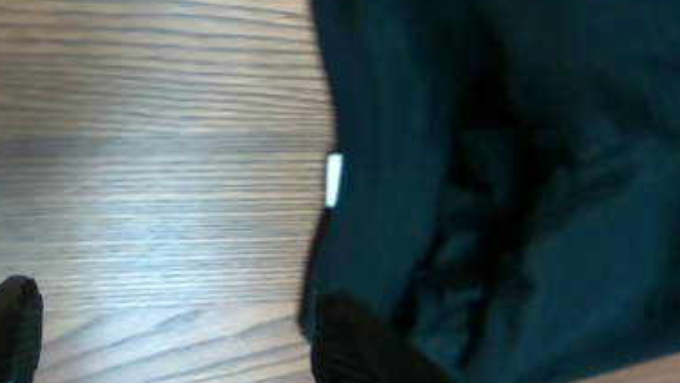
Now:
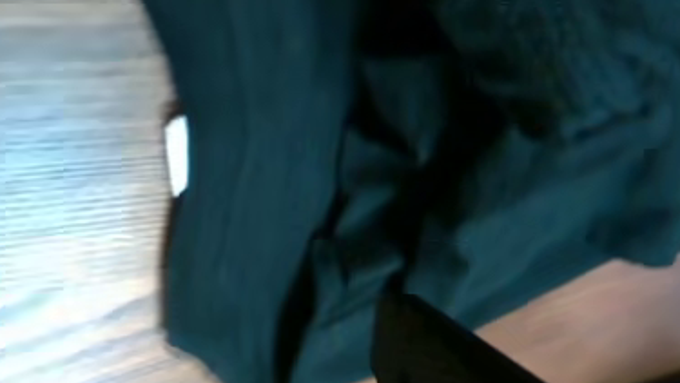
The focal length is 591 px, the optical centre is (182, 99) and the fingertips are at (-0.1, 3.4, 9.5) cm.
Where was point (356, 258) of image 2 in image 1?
[449, 284]
